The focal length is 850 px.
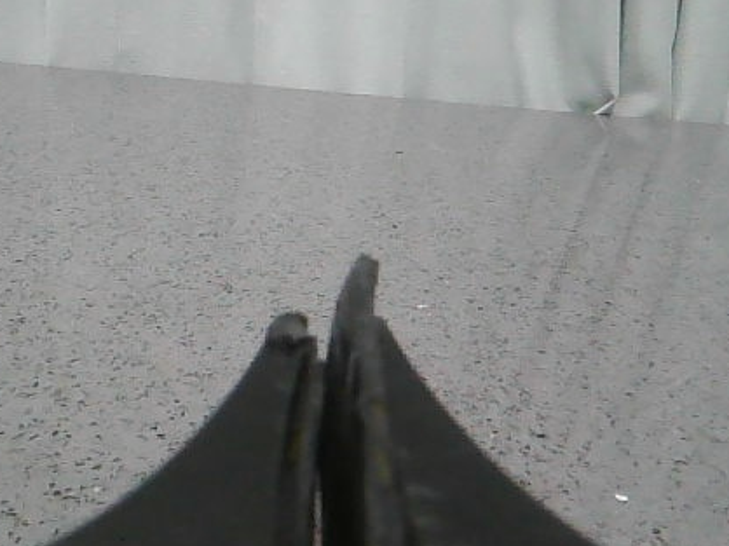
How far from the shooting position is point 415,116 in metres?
0.72

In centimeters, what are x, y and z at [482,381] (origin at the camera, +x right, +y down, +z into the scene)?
(4.5, 4.1, 33.7)

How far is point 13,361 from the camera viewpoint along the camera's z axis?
12.31 inches

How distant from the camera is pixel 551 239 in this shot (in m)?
0.49

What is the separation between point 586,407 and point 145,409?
0.16 metres

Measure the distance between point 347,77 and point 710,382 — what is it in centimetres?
50.0

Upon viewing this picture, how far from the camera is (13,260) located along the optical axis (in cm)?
38.6

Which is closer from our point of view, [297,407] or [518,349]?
[297,407]

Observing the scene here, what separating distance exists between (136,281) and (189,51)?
1.400 feet

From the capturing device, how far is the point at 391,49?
766 mm

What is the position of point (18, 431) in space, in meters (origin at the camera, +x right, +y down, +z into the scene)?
(-0.110, 0.050, 0.277)

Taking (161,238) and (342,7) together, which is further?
(342,7)

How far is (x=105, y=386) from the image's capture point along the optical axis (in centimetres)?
30.4

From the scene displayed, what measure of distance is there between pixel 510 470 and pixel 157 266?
19.4 cm

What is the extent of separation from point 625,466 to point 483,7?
1.795ft

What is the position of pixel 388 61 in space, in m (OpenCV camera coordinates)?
(0.022, -0.193, 0.771)

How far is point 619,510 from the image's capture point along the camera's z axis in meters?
0.28

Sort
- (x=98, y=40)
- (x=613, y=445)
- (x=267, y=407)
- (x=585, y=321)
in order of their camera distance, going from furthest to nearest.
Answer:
(x=98, y=40) > (x=585, y=321) > (x=613, y=445) > (x=267, y=407)

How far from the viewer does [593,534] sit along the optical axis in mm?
264

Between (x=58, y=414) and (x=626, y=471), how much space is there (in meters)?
0.19

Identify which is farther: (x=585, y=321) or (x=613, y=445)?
(x=585, y=321)

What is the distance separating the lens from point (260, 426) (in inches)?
3.51

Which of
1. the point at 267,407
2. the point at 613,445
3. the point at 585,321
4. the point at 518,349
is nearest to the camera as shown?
the point at 267,407
